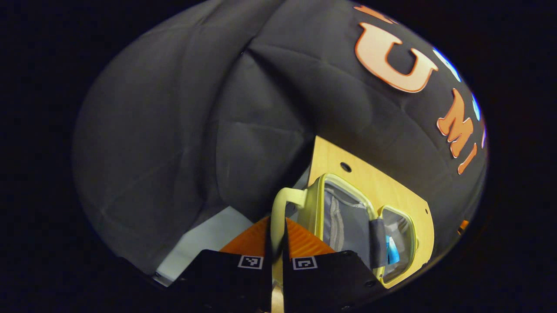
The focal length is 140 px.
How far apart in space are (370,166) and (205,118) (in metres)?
0.741

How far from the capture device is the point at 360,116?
0.443m

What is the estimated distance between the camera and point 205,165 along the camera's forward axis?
0.544 metres

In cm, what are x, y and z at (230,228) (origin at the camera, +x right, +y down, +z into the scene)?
(-30.4, 49.6, 74.2)

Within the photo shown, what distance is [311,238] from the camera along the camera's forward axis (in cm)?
9.8

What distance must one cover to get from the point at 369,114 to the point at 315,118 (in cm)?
22.3

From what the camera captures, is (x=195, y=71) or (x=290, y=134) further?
(x=290, y=134)

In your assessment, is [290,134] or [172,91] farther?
[290,134]

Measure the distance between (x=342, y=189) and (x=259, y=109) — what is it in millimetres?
421

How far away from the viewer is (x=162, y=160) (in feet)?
1.022

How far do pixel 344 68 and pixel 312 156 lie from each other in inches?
15.01

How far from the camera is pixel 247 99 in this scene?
0.459 meters

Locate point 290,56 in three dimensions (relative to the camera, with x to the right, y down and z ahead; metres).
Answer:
(0.040, -0.397, 0.348)

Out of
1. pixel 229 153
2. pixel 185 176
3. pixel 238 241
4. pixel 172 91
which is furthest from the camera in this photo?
pixel 229 153

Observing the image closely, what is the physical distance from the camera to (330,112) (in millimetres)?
485

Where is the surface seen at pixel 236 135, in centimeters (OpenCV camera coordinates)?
(-17.2, -10.9, 54.4)

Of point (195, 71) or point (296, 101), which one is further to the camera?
point (296, 101)

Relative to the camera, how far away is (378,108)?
1.271ft

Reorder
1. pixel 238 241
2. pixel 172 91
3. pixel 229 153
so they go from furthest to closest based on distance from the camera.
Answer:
1. pixel 229 153
2. pixel 172 91
3. pixel 238 241

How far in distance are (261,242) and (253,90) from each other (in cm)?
50.2

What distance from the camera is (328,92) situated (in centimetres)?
42.4

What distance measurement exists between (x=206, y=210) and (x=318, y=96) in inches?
34.68

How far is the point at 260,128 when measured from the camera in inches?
21.66
